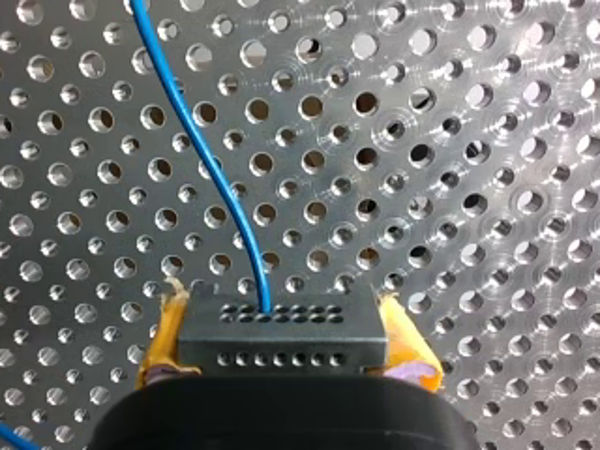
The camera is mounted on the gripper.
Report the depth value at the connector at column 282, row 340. The distance between the lens and the connector at column 282, row 340 is 9.9 centimeters.
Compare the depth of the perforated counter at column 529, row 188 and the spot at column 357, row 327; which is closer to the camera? Of the two, the perforated counter at column 529, row 188 and the spot at column 357, row 327, the one nearest the camera is the spot at column 357, row 327.
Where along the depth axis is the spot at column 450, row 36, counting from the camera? The spot at column 450, row 36 sits 20.4 centimeters from the camera.
